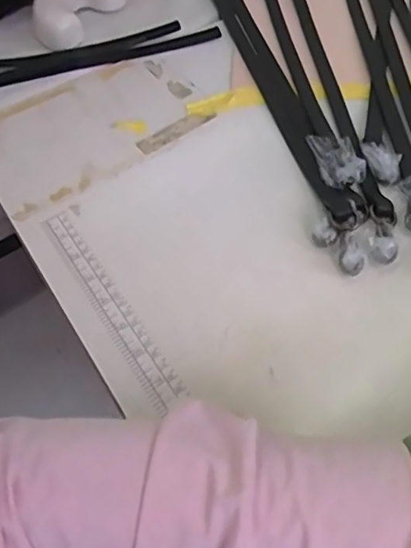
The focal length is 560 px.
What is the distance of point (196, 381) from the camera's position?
0.380 m

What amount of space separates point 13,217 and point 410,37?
43.9 cm

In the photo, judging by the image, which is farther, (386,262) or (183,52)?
(183,52)

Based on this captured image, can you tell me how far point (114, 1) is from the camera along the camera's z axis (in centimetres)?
68.0

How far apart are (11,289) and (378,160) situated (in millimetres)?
542

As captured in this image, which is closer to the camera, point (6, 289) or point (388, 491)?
point (388, 491)

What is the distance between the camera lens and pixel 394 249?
0.396 metres

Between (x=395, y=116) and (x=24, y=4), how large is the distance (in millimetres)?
501

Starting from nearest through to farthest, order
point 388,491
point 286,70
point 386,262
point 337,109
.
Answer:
point 388,491
point 386,262
point 337,109
point 286,70

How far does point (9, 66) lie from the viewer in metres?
0.620

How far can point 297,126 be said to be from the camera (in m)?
0.501

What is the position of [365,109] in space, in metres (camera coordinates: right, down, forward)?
(0.153, -0.157, 0.510)

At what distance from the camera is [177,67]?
58.1cm

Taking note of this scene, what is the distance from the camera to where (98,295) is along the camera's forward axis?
1.387ft

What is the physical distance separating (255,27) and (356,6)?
0.412ft

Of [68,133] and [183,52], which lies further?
[183,52]

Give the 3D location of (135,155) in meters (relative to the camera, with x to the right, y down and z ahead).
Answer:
(-0.063, -0.108, 0.506)

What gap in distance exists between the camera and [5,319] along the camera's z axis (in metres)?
0.739

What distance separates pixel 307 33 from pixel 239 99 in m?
0.144

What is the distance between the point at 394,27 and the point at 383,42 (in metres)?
0.034

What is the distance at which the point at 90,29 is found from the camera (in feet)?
2.080

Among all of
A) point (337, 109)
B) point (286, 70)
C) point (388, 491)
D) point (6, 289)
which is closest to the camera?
point (388, 491)

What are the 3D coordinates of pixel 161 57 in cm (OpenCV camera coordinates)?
(-4.8, -23.7, 59.4)
